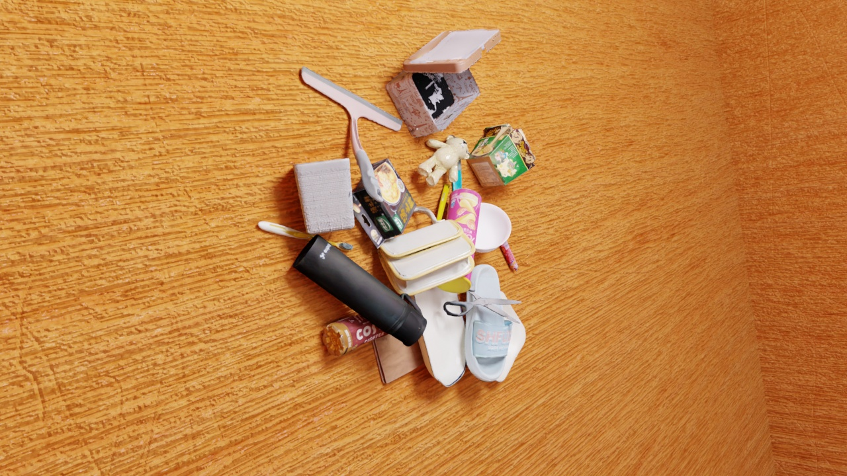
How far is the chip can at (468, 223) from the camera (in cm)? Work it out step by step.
Opposite edges: (466, 188), (453, 293)
Real size across the view ≈ 21.2 cm
Size in pixels = √((466 - 453)² + (293 - 188)²) = 106 px
Focal length ≈ 610 px
Depth = focal length · real size / size in pixels = 610 · 21.2 / 106 = 122.0 cm
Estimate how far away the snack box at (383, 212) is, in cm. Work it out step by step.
Opposite edges: (362, 178), (396, 235)
Real size across the view ≈ 12.2 cm
Size in pixels = √((396 - 362)² + (235 - 178)²) = 66 px
Depth = focal length · real size / size in pixels = 610 · 12.2 / 66 = 112.8 cm
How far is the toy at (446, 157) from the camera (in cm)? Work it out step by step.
Opposite edges: (464, 140), (428, 185)
Real size across the view ≈ 11.8 cm
Size in pixels = √((464 - 428)² + (185 - 140)²) = 58 px
Depth = focal length · real size / size in pixels = 610 · 11.8 / 58 = 124.1 cm
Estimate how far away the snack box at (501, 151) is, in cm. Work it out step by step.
Opposite edges: (471, 168), (525, 136)
Real size across the view ≈ 14.0 cm
Size in pixels = √((525 - 471)² + (168 - 136)²) = 63 px
Depth = focal length · real size / size in pixels = 610 · 14.0 / 63 = 135.6 cm
